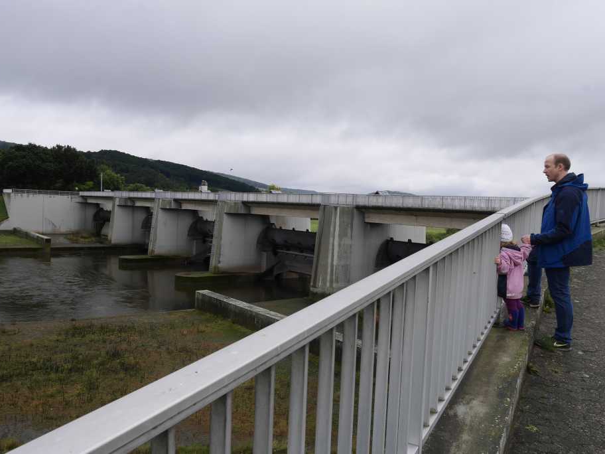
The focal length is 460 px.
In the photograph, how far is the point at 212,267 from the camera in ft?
101

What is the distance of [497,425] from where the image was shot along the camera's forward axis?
2.74 meters

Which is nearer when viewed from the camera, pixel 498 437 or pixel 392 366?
pixel 392 366

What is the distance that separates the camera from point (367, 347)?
187cm

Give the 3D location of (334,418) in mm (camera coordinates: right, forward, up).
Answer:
(523, 7674, -3168)

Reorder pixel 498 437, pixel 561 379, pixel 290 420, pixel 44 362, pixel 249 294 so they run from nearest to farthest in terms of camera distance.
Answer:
pixel 290 420
pixel 498 437
pixel 561 379
pixel 44 362
pixel 249 294

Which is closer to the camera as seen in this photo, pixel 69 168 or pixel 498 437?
pixel 498 437

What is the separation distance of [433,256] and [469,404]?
52.1 inches

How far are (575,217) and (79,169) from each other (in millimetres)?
77707

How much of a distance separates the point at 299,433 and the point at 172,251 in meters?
38.8

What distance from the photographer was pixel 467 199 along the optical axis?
20433 mm

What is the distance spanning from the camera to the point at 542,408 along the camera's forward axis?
11.2ft

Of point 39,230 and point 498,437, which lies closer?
point 498,437

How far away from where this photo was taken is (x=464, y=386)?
3.27 m

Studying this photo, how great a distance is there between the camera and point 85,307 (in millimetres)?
22984

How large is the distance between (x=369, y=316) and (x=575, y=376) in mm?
3168

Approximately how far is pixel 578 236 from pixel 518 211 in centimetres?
97

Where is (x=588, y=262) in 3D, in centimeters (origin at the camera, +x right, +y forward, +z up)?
(267, 430, -33)

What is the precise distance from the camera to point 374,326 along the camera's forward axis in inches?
69.0

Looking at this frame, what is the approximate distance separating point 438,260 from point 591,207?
1314cm

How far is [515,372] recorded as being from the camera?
3481 millimetres

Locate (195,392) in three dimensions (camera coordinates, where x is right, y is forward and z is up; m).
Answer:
(-0.21, 0.93, -0.33)

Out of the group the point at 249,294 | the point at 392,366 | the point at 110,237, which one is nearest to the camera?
the point at 392,366
